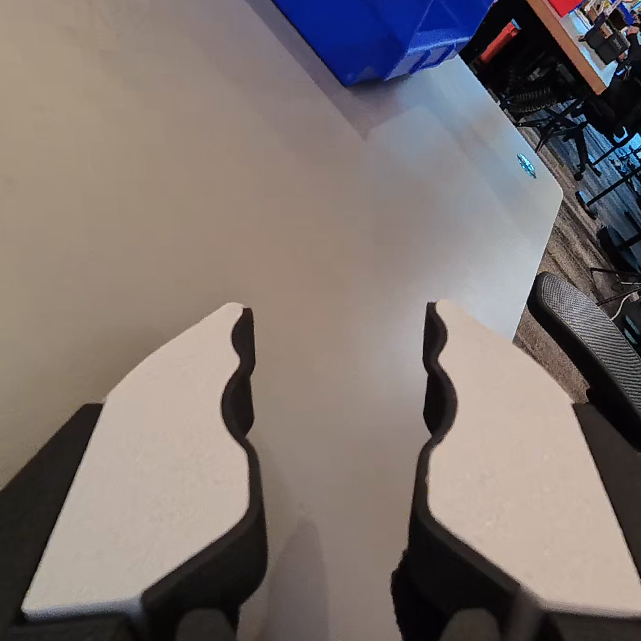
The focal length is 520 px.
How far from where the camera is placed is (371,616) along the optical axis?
0.174 metres

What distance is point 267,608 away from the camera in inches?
6.05

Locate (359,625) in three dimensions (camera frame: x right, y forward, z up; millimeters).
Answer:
(14, 169, -104)

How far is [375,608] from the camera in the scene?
176 mm

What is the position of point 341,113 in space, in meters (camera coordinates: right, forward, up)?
(0.017, 0.360, 0.140)

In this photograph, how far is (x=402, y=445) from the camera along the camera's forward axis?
22.9 cm

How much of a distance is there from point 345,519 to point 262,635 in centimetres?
5.1

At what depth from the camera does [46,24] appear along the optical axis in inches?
8.86

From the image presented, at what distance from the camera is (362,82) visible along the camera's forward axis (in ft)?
1.348

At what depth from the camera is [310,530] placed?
177mm

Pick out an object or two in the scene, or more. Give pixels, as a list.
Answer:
- black mesh chair (608, 368)

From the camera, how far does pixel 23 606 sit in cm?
6.1
